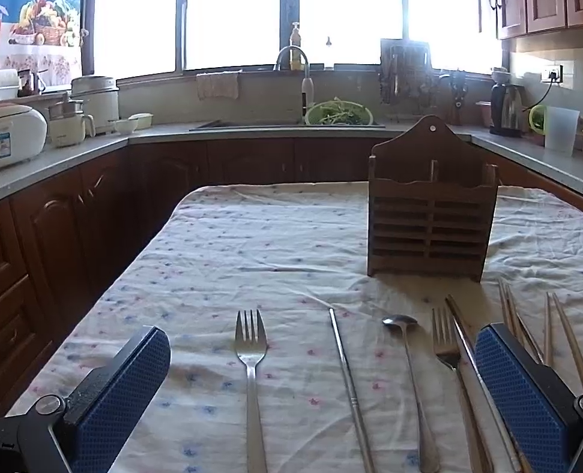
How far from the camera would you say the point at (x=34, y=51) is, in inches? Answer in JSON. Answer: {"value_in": 57}
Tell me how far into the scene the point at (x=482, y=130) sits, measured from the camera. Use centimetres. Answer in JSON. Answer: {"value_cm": 149}
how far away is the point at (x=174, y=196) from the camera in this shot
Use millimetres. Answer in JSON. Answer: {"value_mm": 1518}
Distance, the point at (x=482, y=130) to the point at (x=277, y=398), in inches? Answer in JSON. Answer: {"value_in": 64}
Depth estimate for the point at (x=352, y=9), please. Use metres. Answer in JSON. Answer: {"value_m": 1.81}
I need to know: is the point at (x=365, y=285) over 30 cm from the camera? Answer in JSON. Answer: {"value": true}
